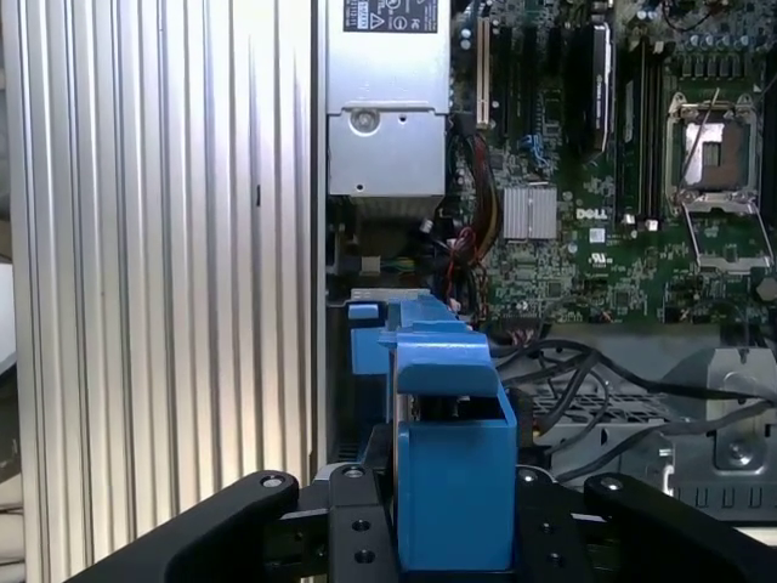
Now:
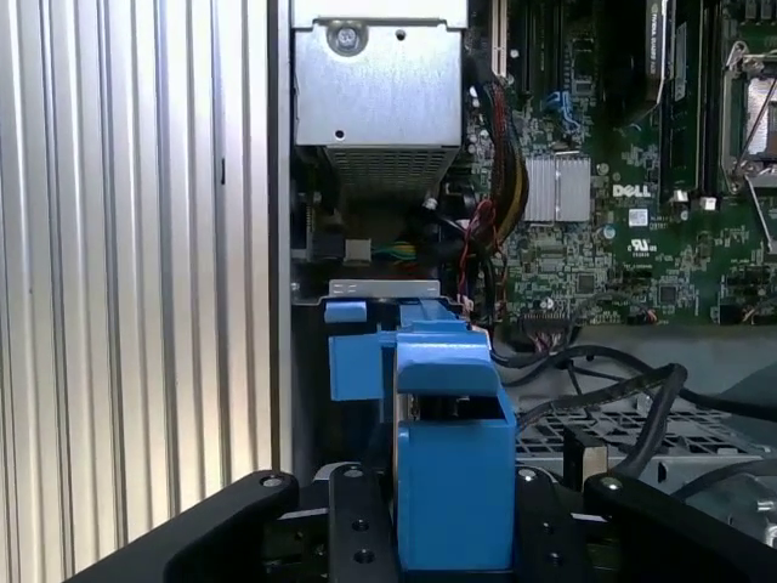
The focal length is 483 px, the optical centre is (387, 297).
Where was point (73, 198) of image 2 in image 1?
[137, 219]
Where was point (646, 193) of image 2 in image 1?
[603, 216]
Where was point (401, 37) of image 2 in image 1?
[403, 119]
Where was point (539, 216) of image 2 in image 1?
[515, 235]
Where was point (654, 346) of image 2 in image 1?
[610, 341]
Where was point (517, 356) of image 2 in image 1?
[498, 348]
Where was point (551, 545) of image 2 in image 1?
on the gripper
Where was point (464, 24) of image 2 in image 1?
[447, 106]
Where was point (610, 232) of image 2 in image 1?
[573, 247]
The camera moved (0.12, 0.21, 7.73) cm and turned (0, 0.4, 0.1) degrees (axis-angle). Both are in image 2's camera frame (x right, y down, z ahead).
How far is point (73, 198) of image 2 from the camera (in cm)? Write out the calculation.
In image 1: (137, 219)
Lens distortion: small
Without the rotation = (137, 219) rotated by (0, -0.4, -0.1) degrees = (133, 219)
Parallax in x = 133 - 73 = 60 px
Pixels from centre = 133 - 387 = -254 px
Depth = (focal length · move right - pixels from centre · move ahead) / parallax = (483 · 0.12 - (-254) · 7.73) / 60 = (57.96 - (-1963.42)) / 60 = 2021.38 / 60 = 33.7 cm
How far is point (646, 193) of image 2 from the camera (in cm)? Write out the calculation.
In image 1: (603, 216)
Lens distortion: small
Without the rotation = (603, 216) rotated by (0, -0.4, -0.1) degrees = (599, 216)
Parallax in x = 599 - 646 = -47 px
Pixels from centre = 599 - 387 = 212 px
Depth = (focal length · move right - pixels from centre · move ahead) / parallax = (483 · 0.12 - 212 · 7.73) / (-47) = (57.96 - 1638.76) / (-47) = -1580.8 / (-47) = 33.6 cm
